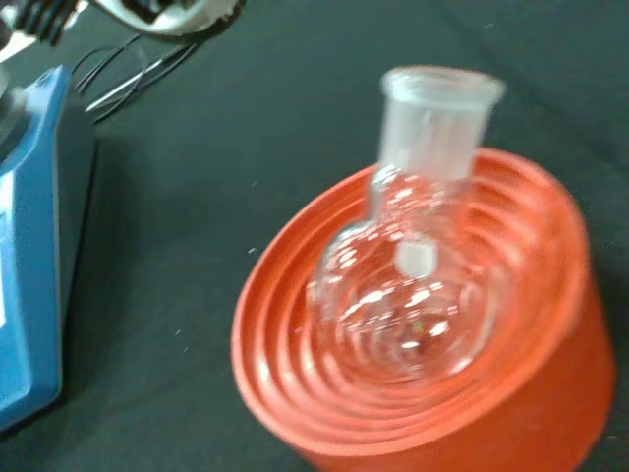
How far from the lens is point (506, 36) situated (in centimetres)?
29.7

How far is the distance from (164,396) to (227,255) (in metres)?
0.07

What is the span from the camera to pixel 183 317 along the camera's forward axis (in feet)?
0.88

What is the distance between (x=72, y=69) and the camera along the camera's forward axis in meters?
0.61

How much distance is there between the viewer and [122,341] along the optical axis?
10.89 inches

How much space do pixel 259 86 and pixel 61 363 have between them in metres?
0.21

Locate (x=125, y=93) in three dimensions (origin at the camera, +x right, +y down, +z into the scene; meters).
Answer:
(-0.156, -0.116, 0.490)

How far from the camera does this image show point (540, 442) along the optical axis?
13.8 cm

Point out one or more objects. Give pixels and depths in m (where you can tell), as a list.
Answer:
- clear glass round-bottom flask (408, 306)
- blue magnetic stirrer (29, 276): 0.277 m
- red ribbed ring stand (511, 403)

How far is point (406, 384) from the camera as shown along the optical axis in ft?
0.52

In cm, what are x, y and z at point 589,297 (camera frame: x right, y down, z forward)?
(6.2, 1.4, 13.8)

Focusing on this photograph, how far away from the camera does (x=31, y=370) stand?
0.819 feet

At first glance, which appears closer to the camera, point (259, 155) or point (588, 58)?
point (588, 58)

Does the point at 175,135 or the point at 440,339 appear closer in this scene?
the point at 440,339

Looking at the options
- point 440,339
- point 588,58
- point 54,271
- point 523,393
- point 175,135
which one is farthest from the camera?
point 175,135

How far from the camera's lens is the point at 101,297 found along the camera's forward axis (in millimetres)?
309

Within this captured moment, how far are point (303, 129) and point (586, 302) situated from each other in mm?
217

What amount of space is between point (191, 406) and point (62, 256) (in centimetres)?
13.4
